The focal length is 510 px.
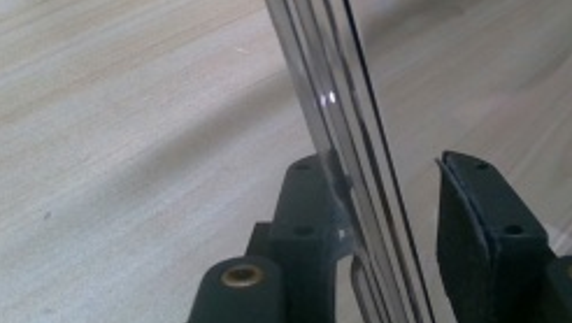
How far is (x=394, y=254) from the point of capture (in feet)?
0.300

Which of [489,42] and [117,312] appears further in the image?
[489,42]

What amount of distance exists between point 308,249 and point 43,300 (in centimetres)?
8.9

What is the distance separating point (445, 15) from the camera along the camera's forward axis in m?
0.206

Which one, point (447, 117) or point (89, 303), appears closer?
point (89, 303)

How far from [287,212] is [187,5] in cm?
12.1

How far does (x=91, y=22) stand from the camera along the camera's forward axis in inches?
6.70

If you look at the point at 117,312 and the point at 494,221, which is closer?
the point at 494,221

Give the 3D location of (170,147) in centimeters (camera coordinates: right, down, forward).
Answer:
(-3.4, -0.4, 15.8)

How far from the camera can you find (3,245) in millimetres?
137

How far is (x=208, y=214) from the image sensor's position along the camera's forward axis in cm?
15.2

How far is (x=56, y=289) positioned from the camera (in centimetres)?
13.6

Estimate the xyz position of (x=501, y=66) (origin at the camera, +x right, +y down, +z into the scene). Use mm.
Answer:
(88, -39, 199)

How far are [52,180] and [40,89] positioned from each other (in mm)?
29

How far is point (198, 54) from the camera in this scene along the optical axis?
175 millimetres

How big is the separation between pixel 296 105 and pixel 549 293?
0.122m

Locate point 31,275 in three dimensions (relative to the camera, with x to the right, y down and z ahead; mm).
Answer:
(-64, 29, 136)

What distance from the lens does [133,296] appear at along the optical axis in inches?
5.47

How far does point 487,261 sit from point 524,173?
12.5cm

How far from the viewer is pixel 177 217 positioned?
0.150 m

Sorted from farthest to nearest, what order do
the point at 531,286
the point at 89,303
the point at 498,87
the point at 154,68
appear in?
the point at 498,87 > the point at 154,68 > the point at 89,303 > the point at 531,286

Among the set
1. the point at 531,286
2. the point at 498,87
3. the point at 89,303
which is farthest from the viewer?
the point at 498,87
